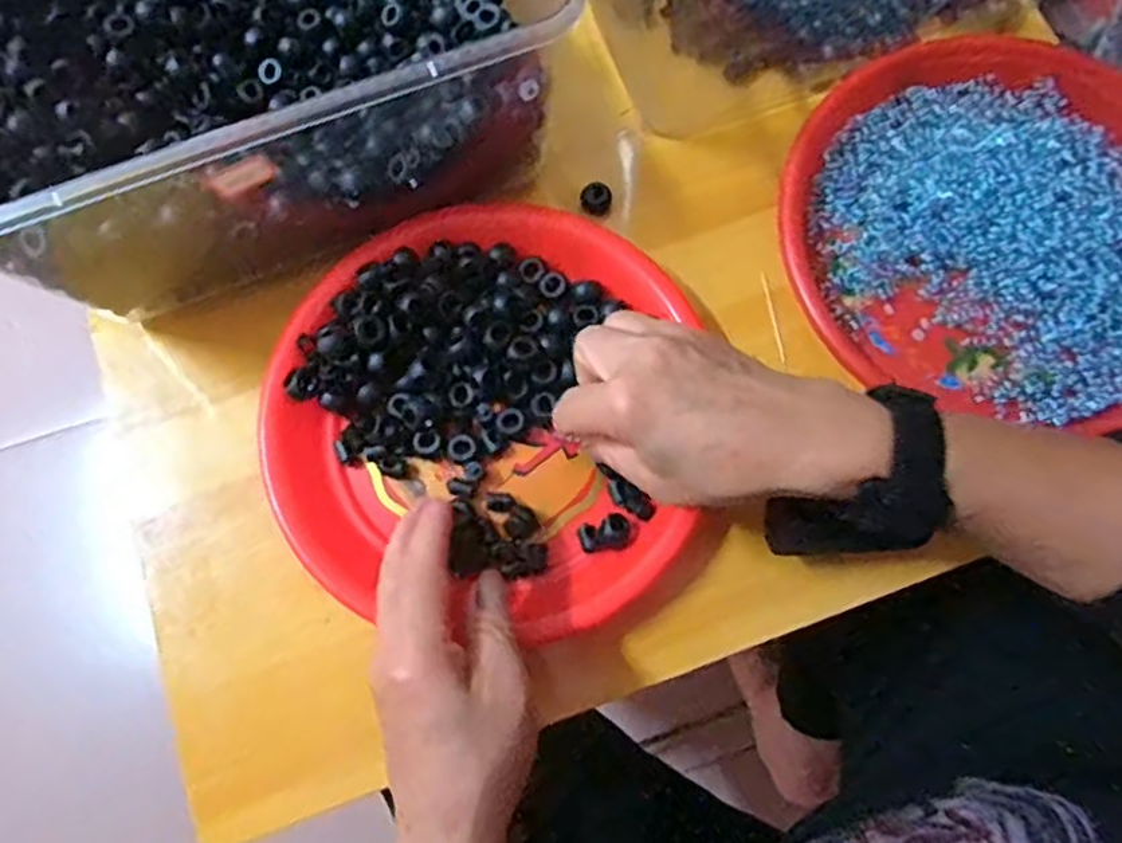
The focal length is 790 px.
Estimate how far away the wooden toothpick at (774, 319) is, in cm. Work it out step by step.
Endpoints: (761, 273), (784, 366)
True span ≈ 5.3 cm
Span in the image = √((784 - 761)² + (366 - 273)²) = 96 px
Distance from the camera = focal length · true span / span in the image = 790 · 5.3 / 96 = 43.6 cm
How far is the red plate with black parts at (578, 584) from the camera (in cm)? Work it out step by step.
Endpoints: (273, 512), (699, 515)
True span ≈ 22.2 cm
Span in the image = √((699 - 273)² + (515 - 512)²) = 426 px
Distance from the camera = focal length · true span / span in the image = 790 · 22.2 / 426 = 41.2 cm
